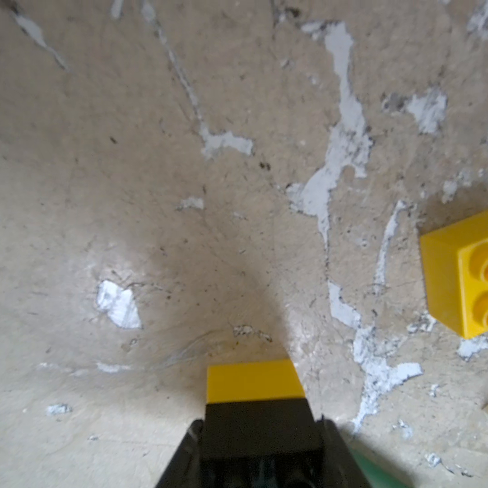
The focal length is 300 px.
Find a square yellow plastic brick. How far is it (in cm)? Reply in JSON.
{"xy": [252, 381], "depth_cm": 10.3}
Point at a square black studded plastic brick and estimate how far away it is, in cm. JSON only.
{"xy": [260, 440], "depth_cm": 7.9}
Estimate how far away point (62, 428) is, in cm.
10.9
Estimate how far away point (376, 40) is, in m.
0.09
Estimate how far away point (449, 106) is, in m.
0.10
